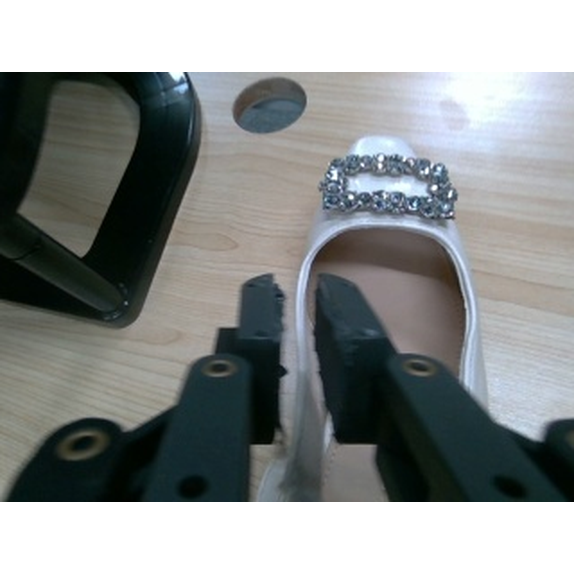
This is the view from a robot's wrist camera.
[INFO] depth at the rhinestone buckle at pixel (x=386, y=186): 17.1 centimeters
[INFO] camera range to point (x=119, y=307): 20.0 centimeters
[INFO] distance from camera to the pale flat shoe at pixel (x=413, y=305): 19.3 centimeters
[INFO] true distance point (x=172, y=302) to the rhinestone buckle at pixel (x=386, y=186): 12.4 centimeters
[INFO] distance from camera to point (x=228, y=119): 25.8 centimeters
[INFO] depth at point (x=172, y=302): 21.0 centimeters
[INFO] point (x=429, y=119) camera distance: 23.5 centimeters
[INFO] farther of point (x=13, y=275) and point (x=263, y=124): point (x=263, y=124)
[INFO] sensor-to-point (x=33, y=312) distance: 22.1 centimeters
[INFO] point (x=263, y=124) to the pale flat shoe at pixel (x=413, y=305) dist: 15.3 centimeters
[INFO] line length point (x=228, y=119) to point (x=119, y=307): 14.5 centimeters
